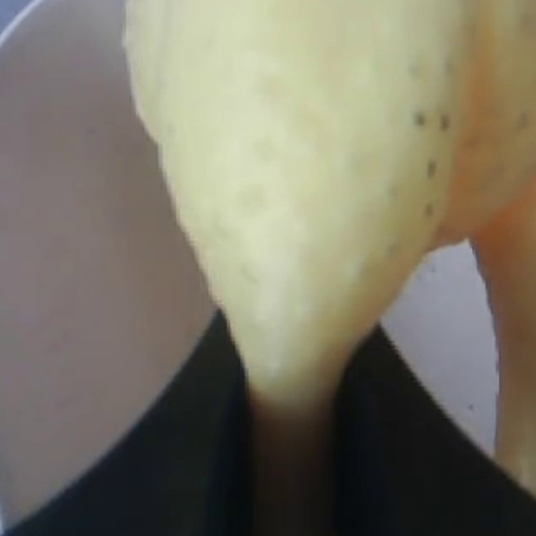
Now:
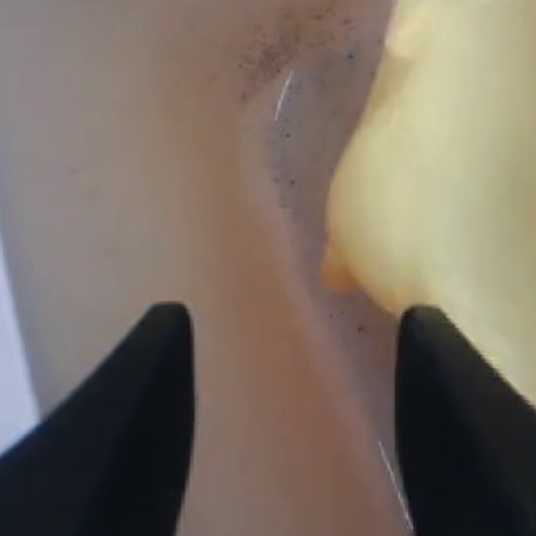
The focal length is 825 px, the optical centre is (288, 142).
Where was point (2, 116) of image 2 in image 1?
out of view
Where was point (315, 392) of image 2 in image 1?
hidden
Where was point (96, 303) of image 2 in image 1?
[62, 447]
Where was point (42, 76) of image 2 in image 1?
[19, 237]
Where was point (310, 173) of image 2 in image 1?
hidden
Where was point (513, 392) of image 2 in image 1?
on the gripper
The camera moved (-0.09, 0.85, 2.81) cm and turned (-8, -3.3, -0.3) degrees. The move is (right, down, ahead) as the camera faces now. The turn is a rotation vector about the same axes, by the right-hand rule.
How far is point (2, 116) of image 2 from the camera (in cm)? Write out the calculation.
Same point in image 1: out of view, so can't triangulate
Depth ≈ 16.6 cm
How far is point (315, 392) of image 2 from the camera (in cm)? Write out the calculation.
Same point in image 1: hidden, so can't triangulate
Depth ≈ 25.7 cm
